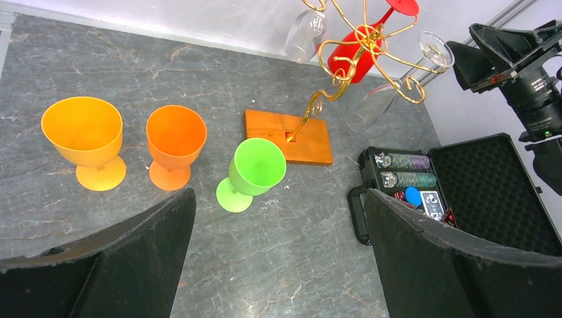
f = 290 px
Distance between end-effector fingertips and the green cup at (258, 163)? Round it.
It measures 34 cm.
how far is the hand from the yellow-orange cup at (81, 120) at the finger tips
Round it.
Approximately 39 cm.
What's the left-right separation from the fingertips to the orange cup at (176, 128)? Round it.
Probably 17 cm left.
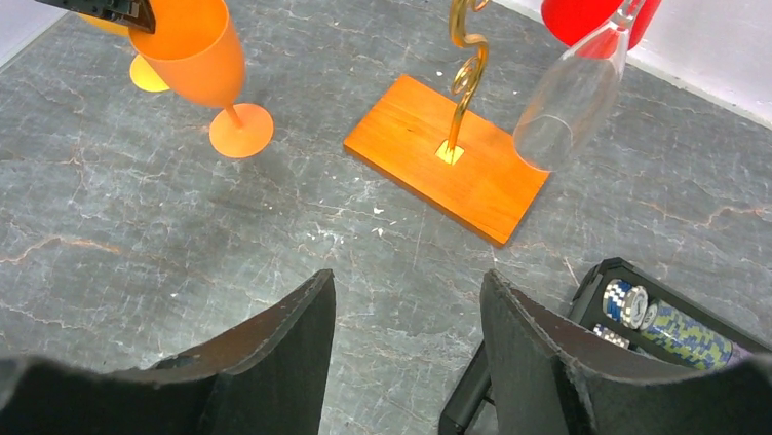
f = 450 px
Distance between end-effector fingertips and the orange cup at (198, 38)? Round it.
It measures 38 cm.
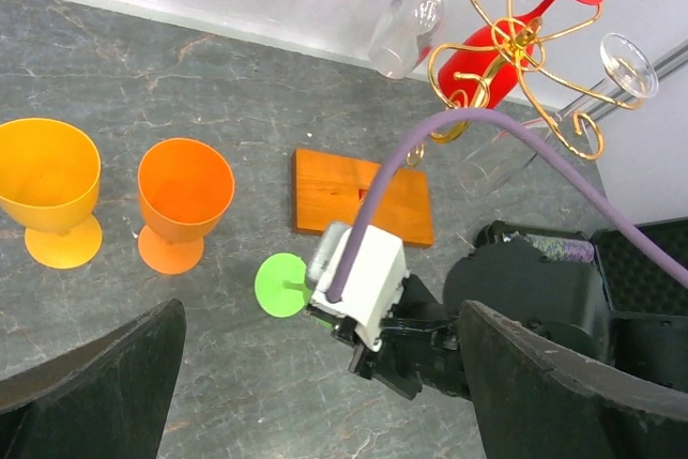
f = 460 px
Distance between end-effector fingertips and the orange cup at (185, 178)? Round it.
It measures 35 cm.
